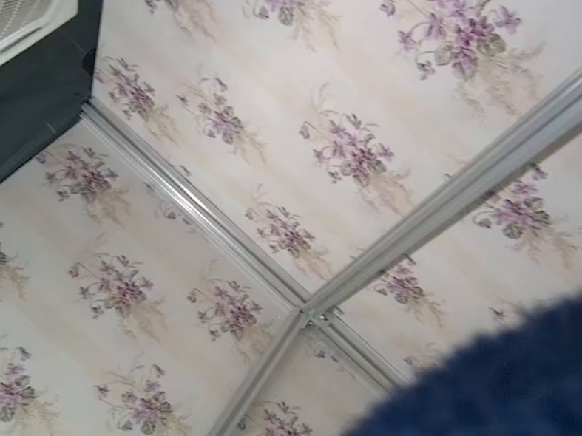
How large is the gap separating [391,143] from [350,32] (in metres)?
0.137

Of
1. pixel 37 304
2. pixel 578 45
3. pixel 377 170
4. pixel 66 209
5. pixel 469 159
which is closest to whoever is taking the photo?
pixel 578 45

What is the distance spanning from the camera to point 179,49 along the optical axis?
0.765 m

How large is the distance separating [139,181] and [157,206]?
59 millimetres

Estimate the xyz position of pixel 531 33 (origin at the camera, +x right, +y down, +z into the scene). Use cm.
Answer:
(22.4, -16.0, 51.0)

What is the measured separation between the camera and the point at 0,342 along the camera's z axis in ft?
2.404

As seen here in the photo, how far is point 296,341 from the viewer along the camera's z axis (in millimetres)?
934

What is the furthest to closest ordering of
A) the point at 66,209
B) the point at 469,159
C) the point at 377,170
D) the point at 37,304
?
the point at 66,209
the point at 37,304
the point at 377,170
the point at 469,159

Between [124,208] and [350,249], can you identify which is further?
[124,208]

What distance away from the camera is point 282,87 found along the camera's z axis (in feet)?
2.308

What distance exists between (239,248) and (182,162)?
18.4 cm

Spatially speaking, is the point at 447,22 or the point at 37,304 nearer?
the point at 447,22

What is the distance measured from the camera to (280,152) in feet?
2.539

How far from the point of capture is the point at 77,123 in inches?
37.47

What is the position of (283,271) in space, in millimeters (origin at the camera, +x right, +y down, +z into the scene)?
(-17, 97, 935)

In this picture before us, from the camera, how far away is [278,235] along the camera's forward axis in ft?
2.910

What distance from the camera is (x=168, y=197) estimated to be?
3.139 ft

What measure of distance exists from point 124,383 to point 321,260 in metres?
0.383

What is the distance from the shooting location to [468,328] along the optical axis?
2.517 feet

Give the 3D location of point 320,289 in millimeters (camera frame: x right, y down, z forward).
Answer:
(49, 119, 873)

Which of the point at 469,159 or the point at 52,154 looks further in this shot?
the point at 52,154

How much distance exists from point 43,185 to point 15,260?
0.142 metres
